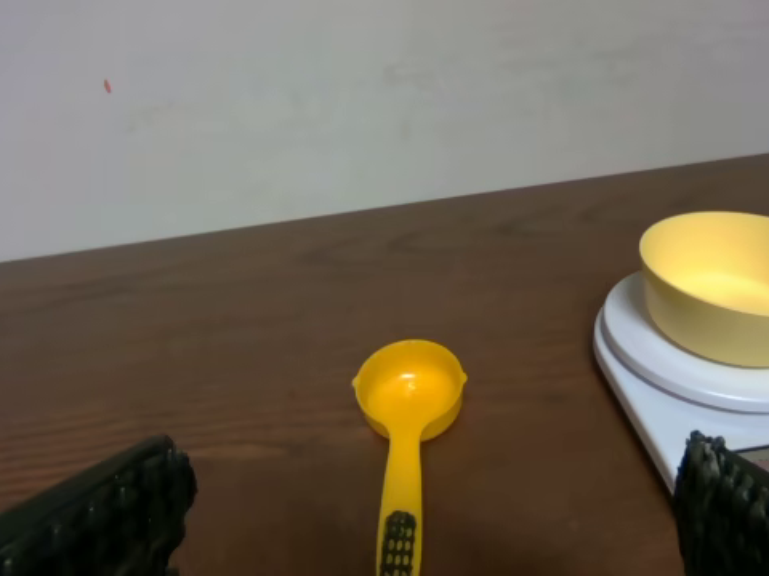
> Is the pale yellow bowl at (756, 285) more or less of a hazard to an arm working on the right side of the view than to one on the left?
More.
> From the camera's own point of view, is the pale yellow bowl at (756, 285) toward its left or right?
Right.
